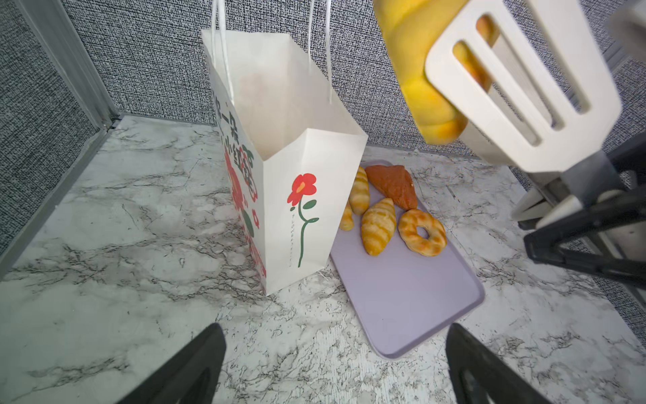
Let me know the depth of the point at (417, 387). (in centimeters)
33.4 centimeters.

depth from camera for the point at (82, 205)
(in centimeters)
38.0 centimeters.

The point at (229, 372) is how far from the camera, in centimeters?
29.8 centimeters.

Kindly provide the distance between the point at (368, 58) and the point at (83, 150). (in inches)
26.5 inches.

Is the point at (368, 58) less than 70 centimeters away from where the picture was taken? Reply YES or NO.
YES.

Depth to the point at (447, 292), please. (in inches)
17.1 inches.

